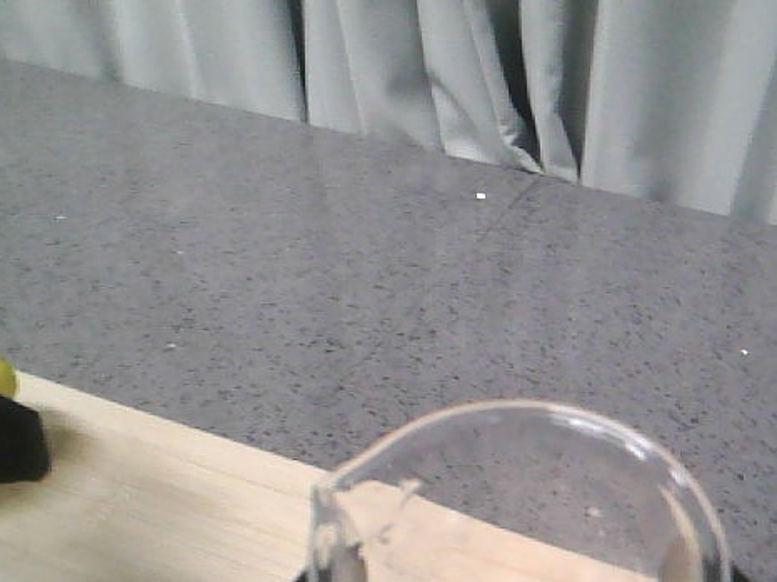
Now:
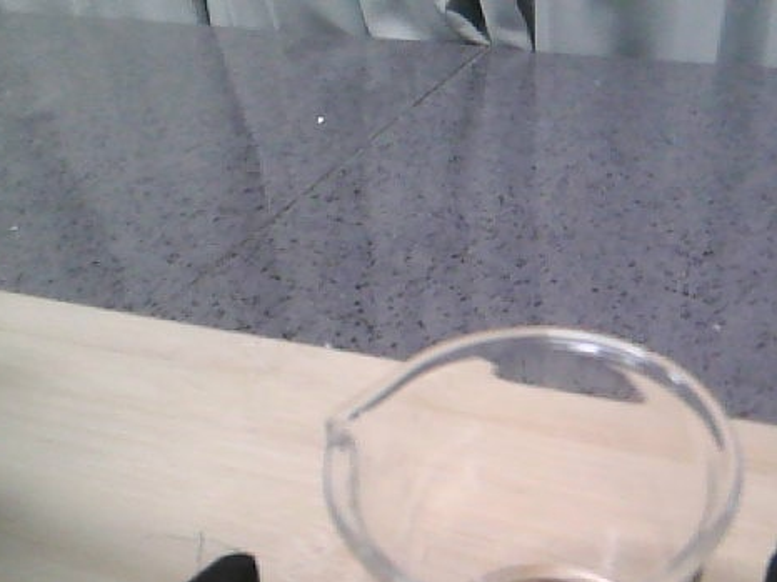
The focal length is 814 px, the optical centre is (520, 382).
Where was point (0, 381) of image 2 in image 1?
[201, 508]
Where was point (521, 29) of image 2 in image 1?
[570, 166]
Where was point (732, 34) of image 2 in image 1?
[744, 189]
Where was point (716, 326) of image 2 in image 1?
hidden
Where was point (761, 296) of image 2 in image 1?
[727, 465]
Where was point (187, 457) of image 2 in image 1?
out of view
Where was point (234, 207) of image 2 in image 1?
[339, 339]
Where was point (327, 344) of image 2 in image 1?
[411, 478]
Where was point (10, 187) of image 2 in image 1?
[166, 301]
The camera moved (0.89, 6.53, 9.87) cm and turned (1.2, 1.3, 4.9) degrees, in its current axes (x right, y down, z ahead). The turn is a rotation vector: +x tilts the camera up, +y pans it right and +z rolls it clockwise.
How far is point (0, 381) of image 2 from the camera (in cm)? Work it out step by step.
Match in image 1: (201, 508)
Lens distortion: small
Corrected for the turn = (201, 508) rotated by (-1.2, -1.3, -4.9) degrees = (191, 555)
Disparity in x = 191 - 0 = 191 px
Pixels from centre = 191 - 520 = -329 px
Depth = (focal length * move right - pixels from centre * move ahead) / disparity = (814 * 0.89 - (-329) * 9.87) / 191 = (724.46 - (-3247.23)) / 191 = 3971.69 / 191 = 20.8 cm
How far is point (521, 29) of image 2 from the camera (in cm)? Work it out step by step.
Match in image 1: (570, 166)
Lens distortion: small
Corrected for the turn = (570, 166) rotated by (-1.2, -1.3, -4.9) degrees = (534, 182)
Disparity in y = 182 - 29 = 153 px
Pixels from centre = 182 - 382 = -200 px
Depth = (focal length * move down - pixels from centre * move ahead) / disparity = (814 * 6.53 - (-200) * 9.87) / 153 = (5315.42 - (-1974)) / 153 = 7289.42 / 153 = 47.6 cm
